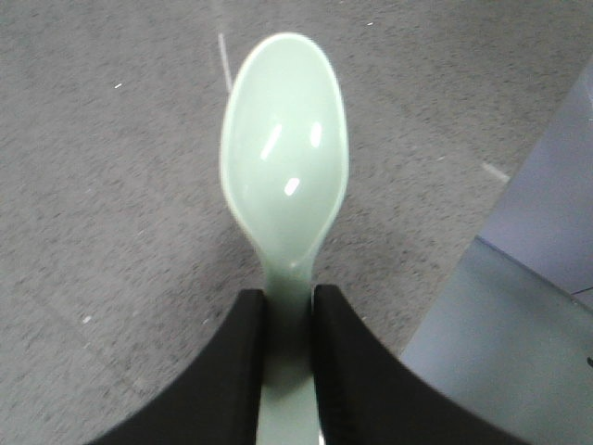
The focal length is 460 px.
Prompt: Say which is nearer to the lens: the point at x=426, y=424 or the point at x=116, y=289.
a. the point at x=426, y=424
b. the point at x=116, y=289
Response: a. the point at x=426, y=424

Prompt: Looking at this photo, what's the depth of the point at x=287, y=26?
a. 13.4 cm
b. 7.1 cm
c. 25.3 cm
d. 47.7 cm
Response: d. 47.7 cm

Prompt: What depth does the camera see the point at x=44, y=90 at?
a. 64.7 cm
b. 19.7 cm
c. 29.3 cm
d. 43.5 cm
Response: d. 43.5 cm

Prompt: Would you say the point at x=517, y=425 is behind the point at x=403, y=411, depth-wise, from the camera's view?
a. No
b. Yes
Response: b. Yes

